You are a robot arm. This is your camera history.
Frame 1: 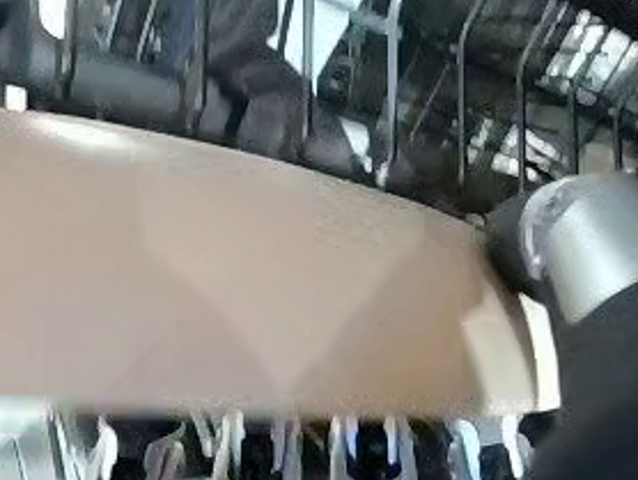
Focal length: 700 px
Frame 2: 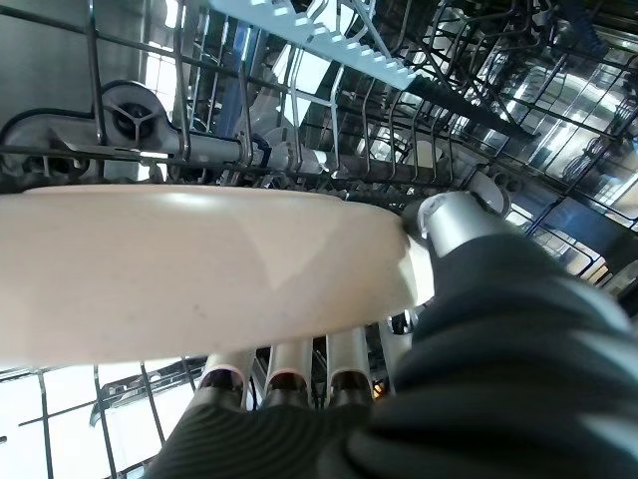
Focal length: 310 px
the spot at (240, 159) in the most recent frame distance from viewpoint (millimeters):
199
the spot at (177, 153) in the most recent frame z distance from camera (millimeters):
174
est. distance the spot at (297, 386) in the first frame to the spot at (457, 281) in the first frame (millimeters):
33
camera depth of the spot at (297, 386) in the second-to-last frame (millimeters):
90
